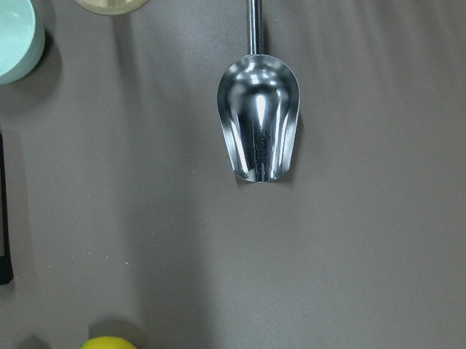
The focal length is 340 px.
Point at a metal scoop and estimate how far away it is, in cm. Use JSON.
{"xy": [258, 96], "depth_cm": 39.4}
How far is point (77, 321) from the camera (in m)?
0.420
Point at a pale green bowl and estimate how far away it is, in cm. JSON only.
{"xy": [22, 29], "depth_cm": 45.9}
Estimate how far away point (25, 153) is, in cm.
44.8
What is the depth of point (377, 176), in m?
0.408
